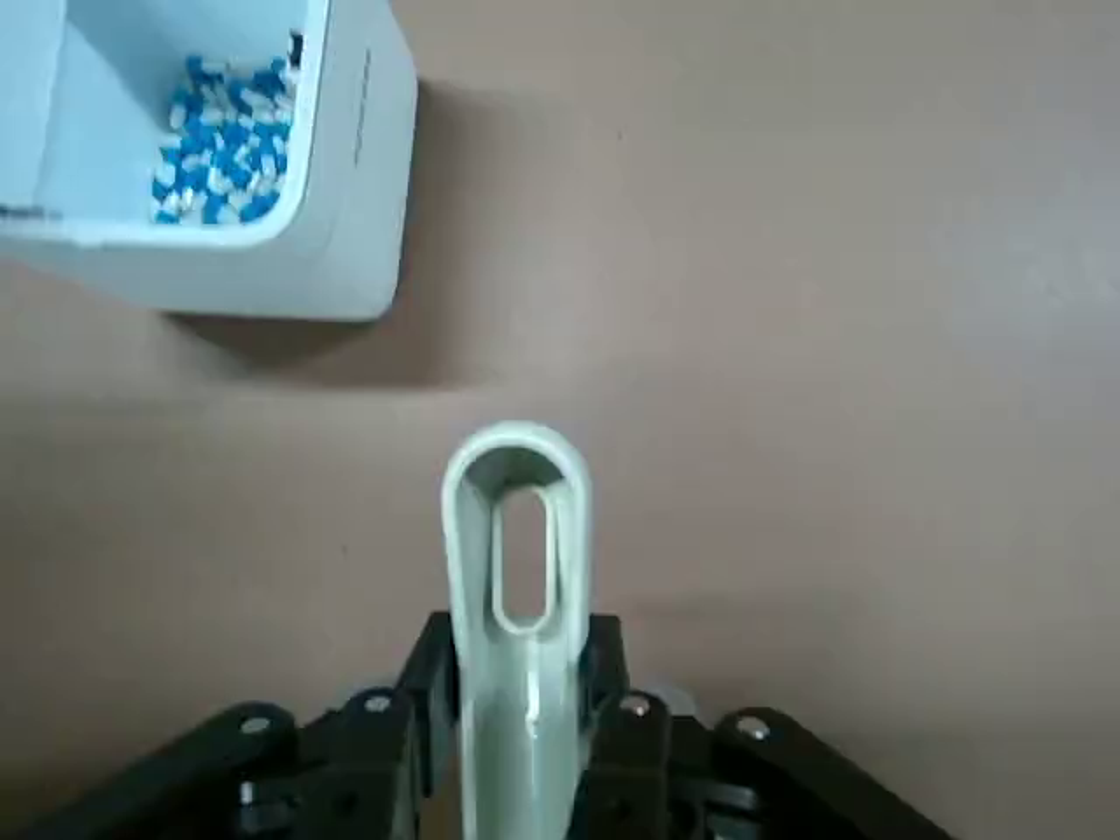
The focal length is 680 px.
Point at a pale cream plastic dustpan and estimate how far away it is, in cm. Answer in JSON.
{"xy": [518, 669], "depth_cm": 15.0}
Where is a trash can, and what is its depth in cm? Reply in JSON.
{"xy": [91, 69], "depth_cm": 30.0}
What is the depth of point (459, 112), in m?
0.35
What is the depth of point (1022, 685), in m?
0.30
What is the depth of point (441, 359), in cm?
34.1
